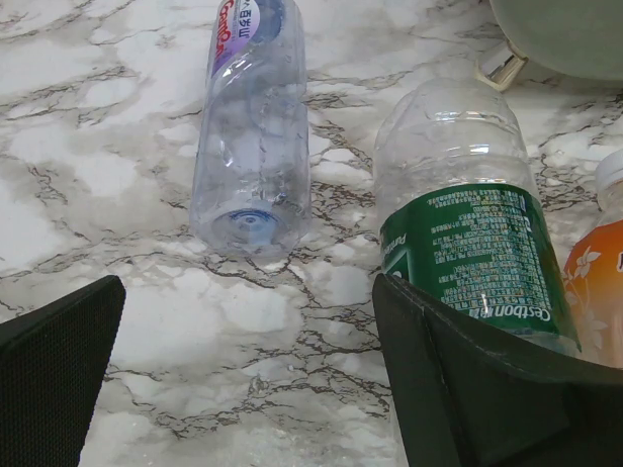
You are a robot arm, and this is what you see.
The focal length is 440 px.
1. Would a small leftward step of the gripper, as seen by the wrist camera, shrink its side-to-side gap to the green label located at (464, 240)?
No.
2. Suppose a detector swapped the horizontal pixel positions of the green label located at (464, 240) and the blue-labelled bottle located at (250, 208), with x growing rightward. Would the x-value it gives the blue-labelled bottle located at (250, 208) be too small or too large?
Too large.
